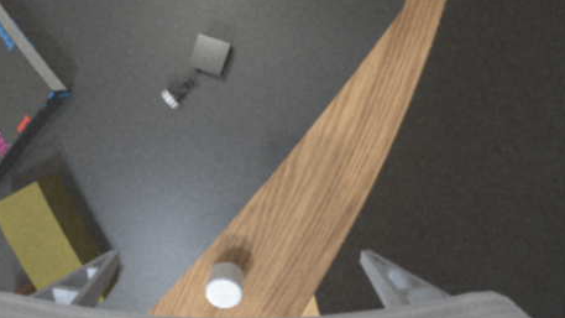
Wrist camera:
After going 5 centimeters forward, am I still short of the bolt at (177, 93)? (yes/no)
yes
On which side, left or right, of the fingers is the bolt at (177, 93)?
left
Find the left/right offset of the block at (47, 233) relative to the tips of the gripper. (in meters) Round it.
left: 0.13 meters
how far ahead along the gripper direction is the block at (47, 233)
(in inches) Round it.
4 inches
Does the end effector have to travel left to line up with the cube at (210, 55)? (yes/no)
yes
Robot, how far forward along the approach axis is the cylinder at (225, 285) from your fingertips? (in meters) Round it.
0.10 meters
